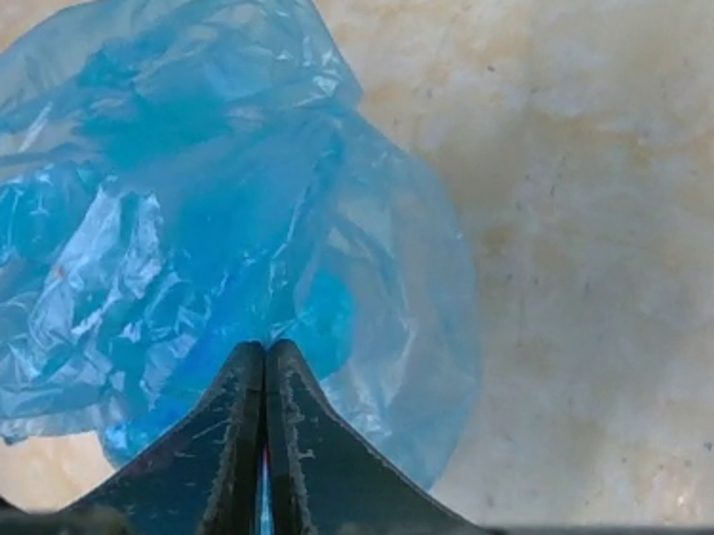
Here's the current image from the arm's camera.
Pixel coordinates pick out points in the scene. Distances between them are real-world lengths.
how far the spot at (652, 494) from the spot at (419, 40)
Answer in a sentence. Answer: The actual distance between the spot at (652, 494) and the spot at (419, 40) is close to 205 mm.
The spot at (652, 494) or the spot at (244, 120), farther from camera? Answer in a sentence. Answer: Of the spot at (652, 494) and the spot at (244, 120), the one sitting further away is the spot at (652, 494).
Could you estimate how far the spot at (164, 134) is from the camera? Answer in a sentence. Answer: The distance from the camera to the spot at (164, 134) comes out to 177 mm.
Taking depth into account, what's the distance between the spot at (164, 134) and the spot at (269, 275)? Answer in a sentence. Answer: Between the spot at (164, 134) and the spot at (269, 275), the distance is 40 mm.
